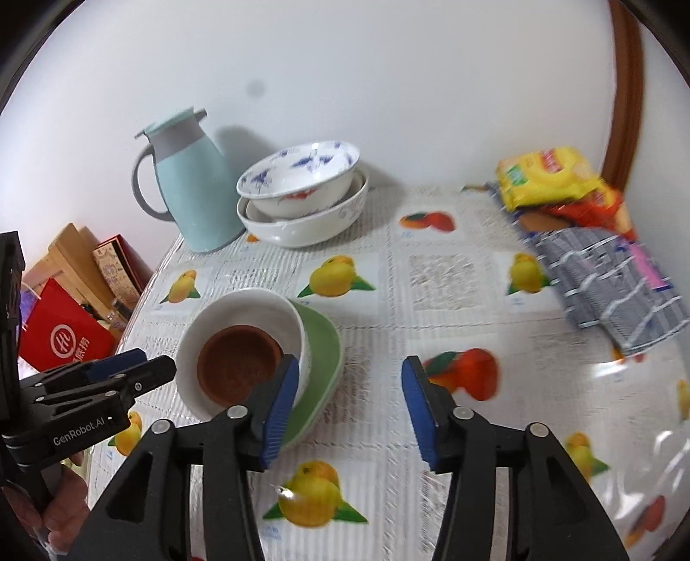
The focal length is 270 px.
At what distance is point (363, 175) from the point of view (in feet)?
1.163

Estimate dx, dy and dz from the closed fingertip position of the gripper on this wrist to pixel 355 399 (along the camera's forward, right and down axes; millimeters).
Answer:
(95, 4, 57)

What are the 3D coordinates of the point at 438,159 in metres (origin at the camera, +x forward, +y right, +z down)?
(0.416, 0.159, -0.242)

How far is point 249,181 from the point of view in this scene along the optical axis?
14.01 inches

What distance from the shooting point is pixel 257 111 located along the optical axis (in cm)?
35.2

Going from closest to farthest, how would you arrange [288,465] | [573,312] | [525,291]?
[288,465] < [573,312] < [525,291]

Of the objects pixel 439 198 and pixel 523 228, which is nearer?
pixel 523 228

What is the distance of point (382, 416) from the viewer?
0.211 m

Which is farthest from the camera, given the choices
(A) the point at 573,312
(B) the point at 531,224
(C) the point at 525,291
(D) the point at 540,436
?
(B) the point at 531,224

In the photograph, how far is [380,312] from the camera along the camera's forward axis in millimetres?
280

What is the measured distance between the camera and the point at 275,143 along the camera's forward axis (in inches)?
15.77

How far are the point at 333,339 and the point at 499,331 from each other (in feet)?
0.556

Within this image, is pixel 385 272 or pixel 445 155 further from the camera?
pixel 445 155

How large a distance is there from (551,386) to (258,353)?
0.900 ft

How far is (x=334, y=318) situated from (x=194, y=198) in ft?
0.924

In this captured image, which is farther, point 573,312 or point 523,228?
point 523,228

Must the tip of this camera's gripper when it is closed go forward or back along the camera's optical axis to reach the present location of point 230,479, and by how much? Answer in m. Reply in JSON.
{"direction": "back", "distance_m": 0.082}

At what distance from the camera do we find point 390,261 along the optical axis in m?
0.322

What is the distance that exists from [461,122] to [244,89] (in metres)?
0.373

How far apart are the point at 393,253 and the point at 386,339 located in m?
0.122

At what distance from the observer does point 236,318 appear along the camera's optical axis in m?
0.217

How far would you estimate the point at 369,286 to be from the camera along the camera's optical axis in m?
0.301

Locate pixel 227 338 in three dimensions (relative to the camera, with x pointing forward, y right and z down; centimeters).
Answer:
(20.2, -10.2, 3.7)

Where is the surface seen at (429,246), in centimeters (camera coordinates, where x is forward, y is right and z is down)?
(33.3, 10.4, -6.2)

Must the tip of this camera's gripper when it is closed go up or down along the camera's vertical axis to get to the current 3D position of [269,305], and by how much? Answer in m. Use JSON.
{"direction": "up", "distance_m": 0.028}

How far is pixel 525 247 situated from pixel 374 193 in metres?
0.266

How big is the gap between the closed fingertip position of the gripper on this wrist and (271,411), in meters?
0.059
